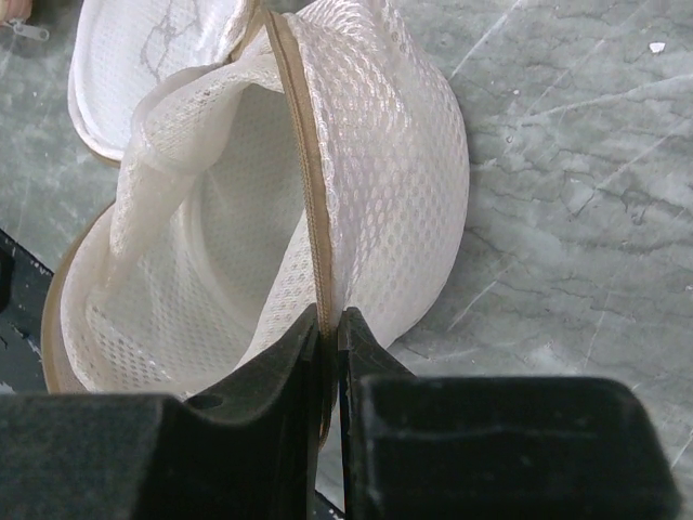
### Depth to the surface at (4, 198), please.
Approximately 37.6 centimeters

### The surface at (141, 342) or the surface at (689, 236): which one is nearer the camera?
The surface at (689, 236)

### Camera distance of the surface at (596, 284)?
Approximately 17.9 centimeters

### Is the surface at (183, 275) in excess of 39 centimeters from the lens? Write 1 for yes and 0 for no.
0

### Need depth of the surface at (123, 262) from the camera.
Approximately 20.0 centimeters

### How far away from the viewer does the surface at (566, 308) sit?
Approximately 18.5 centimeters

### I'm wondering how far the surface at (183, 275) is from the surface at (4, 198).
Approximately 25.9 centimeters

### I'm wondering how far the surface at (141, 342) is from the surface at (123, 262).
Approximately 3.5 centimeters

